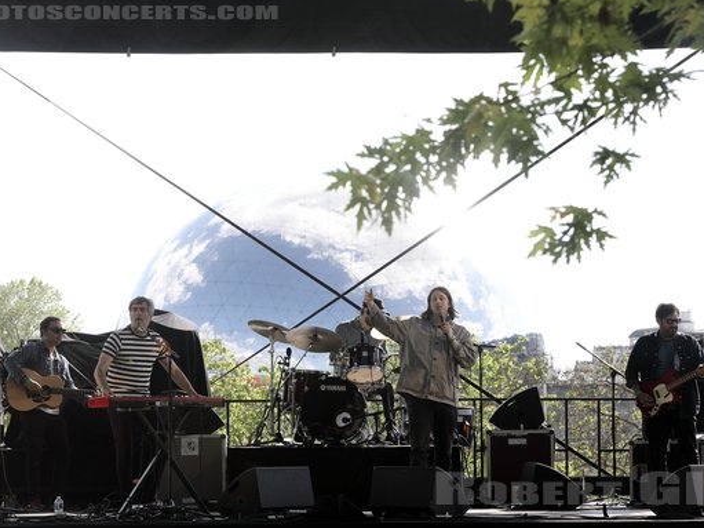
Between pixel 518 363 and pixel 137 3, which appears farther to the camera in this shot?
pixel 518 363

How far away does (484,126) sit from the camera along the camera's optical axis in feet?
18.5

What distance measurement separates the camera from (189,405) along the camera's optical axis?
10.7m

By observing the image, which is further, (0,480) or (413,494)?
(0,480)

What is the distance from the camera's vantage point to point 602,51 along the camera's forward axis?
5601 mm

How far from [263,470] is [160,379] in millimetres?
3291

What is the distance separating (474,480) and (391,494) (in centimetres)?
193

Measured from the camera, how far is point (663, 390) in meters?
11.6

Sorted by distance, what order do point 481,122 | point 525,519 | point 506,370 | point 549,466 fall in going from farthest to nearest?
point 506,370, point 549,466, point 525,519, point 481,122

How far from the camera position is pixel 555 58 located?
18.3 ft

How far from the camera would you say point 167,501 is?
1170 centimetres

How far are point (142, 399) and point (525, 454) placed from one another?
3.80m

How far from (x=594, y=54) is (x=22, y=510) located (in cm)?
784

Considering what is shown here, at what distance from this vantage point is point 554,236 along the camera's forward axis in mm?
5910

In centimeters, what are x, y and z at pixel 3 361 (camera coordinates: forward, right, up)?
(1238, -318, -89)

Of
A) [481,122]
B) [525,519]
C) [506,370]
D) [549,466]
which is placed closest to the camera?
[481,122]

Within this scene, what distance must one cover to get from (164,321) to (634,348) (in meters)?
4.74

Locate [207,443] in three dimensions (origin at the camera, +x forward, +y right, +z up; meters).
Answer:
(12.16, -1.29, -1.60)

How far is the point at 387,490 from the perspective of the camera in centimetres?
1053

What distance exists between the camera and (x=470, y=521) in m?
9.80

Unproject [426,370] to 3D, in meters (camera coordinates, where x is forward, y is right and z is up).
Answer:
(10.98, 0.60, -0.86)

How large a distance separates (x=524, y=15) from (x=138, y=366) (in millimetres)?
6462

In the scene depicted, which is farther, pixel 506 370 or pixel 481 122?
pixel 506 370
